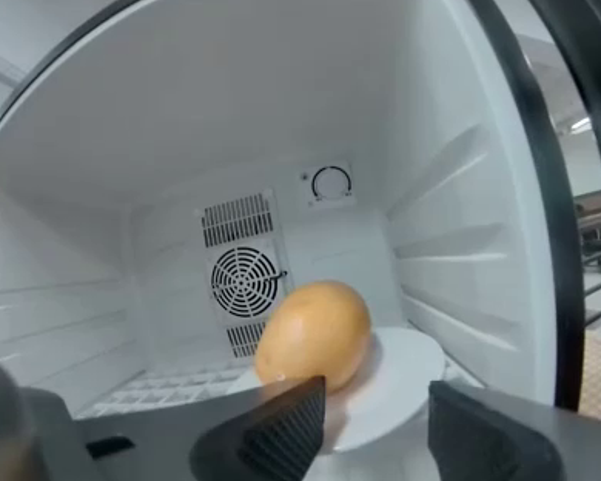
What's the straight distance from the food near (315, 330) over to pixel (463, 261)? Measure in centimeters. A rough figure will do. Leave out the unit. 9
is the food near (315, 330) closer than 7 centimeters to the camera no
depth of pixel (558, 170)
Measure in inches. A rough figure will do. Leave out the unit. 2
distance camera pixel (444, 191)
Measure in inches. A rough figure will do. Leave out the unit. 4
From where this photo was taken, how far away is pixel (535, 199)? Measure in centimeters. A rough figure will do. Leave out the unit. 5
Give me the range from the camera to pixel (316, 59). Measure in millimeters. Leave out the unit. 138
